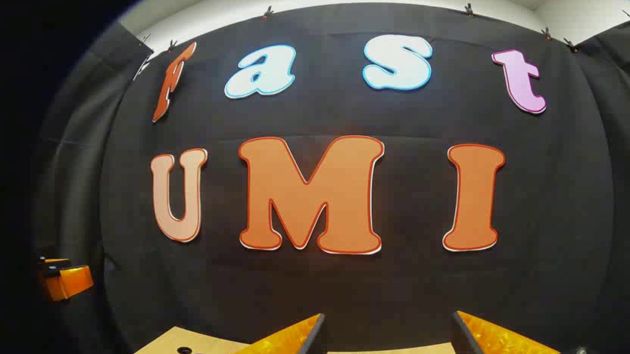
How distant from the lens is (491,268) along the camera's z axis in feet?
1.515

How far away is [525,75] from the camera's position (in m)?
0.503

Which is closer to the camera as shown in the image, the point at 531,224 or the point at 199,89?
the point at 531,224

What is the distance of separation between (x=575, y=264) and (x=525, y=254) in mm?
284

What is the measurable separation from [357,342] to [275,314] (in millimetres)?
244

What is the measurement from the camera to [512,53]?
519 mm

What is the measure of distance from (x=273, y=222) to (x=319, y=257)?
0.144 meters

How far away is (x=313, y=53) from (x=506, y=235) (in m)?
0.785

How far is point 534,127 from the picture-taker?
1.586ft

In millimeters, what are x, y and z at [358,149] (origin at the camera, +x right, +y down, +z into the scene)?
(98, -73, 552)

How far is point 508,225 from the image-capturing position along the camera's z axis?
46.7cm

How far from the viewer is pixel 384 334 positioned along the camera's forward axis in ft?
1.645

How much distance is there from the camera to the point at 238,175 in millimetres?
612

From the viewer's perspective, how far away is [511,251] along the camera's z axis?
1.494 ft

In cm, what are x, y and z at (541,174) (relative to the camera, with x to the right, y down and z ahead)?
(62.1, -3.8, 46.3)

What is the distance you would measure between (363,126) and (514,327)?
33.08 inches

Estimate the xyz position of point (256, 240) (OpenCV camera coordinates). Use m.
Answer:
(-0.154, 0.173, 0.580)

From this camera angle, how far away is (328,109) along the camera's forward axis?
0.587 metres

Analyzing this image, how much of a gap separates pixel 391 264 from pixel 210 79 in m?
0.816
